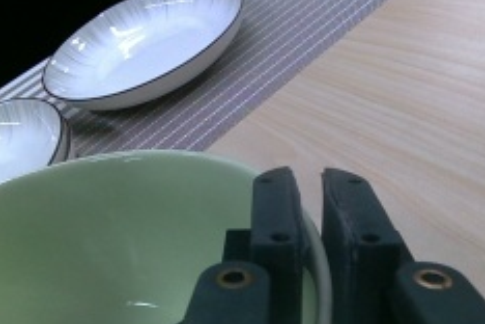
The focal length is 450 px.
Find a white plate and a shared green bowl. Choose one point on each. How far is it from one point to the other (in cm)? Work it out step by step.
White plate: at (152, 42), depth ≈ 43.5 cm
Shared green bowl: at (63, 256), depth ≈ 17.4 cm
Offset across the image ≈ 16.4 cm
Depth offset = 43.5 - 17.4 = 26.1 cm
Total distance = √(offset across the image² + depth offset²) = √(16.4² + 26.1²) = 30.8 cm
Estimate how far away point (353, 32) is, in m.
0.34
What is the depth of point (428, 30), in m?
0.31
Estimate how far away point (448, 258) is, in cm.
19.1
